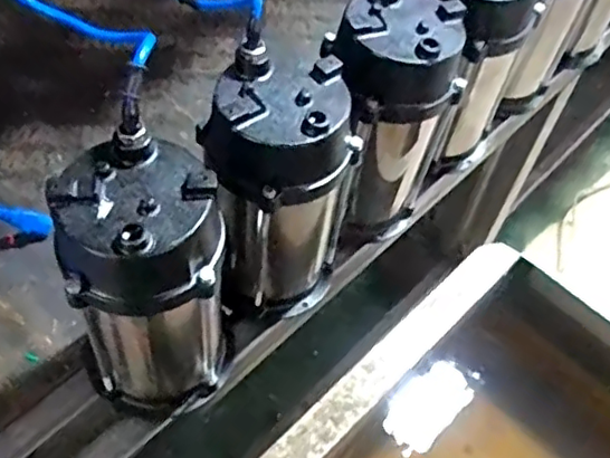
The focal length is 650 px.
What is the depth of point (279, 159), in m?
0.57
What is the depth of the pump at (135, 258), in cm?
55.7
